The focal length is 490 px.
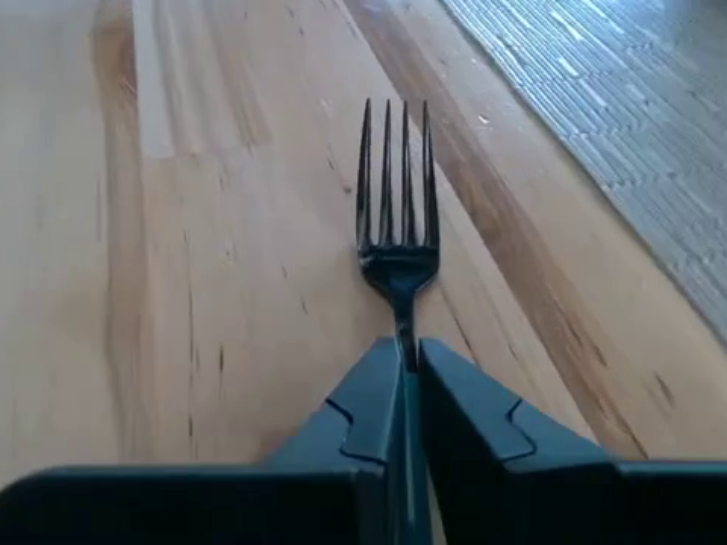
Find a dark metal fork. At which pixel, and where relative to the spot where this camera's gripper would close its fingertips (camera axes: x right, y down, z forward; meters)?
[400, 268], offset (-0.002, -0.020, 0.010)

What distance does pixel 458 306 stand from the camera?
0.381ft

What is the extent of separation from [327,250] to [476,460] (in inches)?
2.84

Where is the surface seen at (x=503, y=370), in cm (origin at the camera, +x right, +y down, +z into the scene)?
(3.0, 2.1, 10.6)

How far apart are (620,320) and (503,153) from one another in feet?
0.210

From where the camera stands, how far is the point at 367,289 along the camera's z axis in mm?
120

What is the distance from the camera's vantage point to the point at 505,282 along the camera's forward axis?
12.1 centimetres

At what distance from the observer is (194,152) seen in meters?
0.155

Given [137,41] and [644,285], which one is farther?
[137,41]

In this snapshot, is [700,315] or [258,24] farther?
[258,24]

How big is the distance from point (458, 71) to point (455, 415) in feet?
0.479

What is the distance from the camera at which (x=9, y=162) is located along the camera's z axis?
0.496ft

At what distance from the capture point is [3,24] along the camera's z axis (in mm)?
199

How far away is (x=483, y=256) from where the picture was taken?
0.415 ft

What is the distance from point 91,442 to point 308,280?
0.188ft

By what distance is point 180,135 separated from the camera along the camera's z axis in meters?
0.159

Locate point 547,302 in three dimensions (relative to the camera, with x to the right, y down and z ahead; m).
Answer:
(0.045, 0.007, 0.118)

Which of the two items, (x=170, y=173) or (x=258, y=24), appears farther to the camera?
(x=258, y=24)
